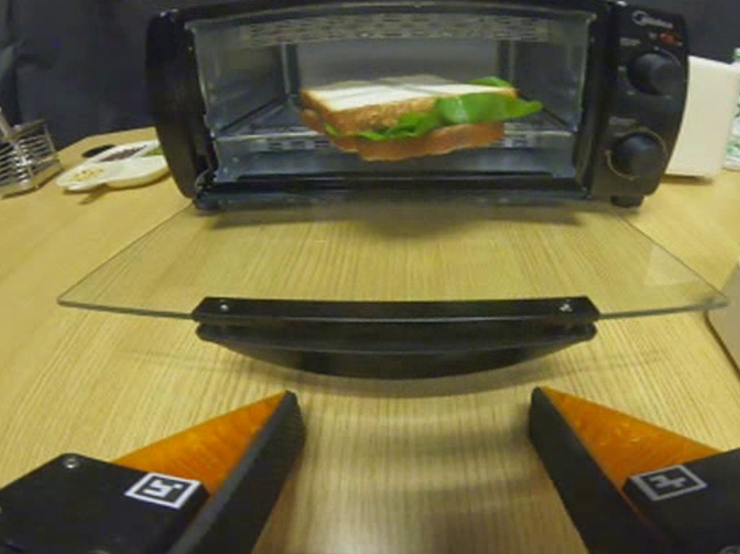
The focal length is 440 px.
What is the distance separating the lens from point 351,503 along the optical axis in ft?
0.431

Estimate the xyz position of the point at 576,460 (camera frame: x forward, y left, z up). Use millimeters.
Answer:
(99, -53, -57)

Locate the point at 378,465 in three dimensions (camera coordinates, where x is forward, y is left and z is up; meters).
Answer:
(0.145, -0.001, -0.077)

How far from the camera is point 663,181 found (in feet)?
1.193

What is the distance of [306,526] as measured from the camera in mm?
123

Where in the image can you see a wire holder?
[19,154]

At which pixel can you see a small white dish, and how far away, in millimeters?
[118, 170], 456 millimeters

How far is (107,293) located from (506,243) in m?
0.255

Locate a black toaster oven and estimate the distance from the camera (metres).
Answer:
[645, 110], 0.236 metres

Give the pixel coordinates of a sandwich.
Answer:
[413,114]

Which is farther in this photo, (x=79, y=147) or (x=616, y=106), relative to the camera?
(x=79, y=147)

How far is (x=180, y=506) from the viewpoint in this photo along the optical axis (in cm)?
7.4

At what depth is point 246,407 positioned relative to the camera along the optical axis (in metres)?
0.143

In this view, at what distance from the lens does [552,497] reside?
0.409 ft

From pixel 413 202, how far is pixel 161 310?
0.193 meters

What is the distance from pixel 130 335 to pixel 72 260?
0.460 feet

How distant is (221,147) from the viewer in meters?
0.318

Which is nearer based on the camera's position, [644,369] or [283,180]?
[644,369]

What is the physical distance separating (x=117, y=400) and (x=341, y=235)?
18.0 cm

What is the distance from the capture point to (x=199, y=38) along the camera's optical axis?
0.253 metres
